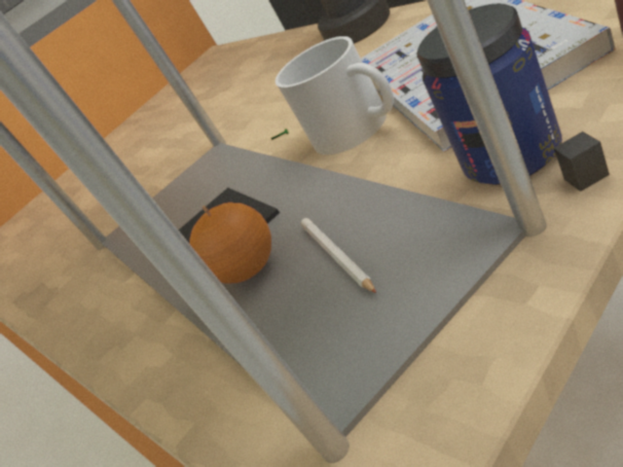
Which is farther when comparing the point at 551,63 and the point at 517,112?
the point at 551,63

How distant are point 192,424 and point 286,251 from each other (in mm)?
161

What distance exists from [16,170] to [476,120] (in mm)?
859

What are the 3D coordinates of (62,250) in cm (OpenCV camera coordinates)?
(-31.6, 2.2, 77.8)

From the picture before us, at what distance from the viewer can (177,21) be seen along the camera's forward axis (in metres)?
1.147

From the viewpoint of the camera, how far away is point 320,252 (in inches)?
19.20

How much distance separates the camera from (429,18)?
0.697m

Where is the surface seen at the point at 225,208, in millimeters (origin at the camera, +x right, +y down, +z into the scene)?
(-69, -20, 488)

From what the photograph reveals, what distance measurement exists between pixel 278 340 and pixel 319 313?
3.4cm

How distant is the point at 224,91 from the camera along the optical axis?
942 mm

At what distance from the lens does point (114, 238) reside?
0.710m

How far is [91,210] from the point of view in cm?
83.5

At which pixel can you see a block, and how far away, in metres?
(582,161), 0.393 metres

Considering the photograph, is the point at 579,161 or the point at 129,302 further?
the point at 129,302

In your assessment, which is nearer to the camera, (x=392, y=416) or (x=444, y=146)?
(x=392, y=416)

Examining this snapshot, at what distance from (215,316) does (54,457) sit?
1.462m

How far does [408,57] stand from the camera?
0.645 meters

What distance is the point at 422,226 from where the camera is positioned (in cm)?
44.9

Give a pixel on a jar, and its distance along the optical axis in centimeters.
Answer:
[512,86], 39.7 centimeters
